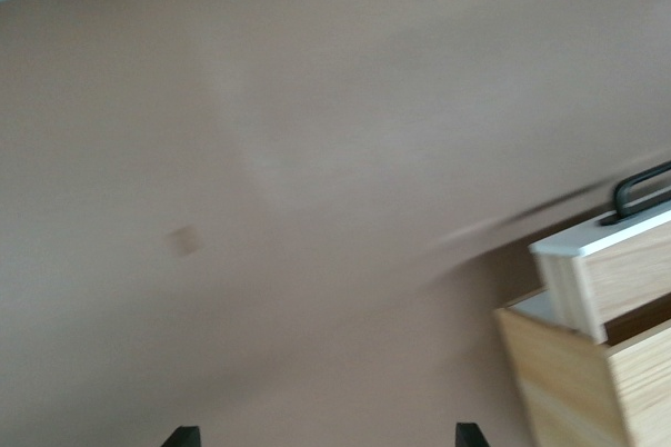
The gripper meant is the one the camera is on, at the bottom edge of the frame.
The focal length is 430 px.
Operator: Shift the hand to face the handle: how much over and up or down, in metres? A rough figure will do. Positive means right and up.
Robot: (0.28, 0.09)
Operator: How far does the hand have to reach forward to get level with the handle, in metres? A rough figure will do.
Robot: 0.27
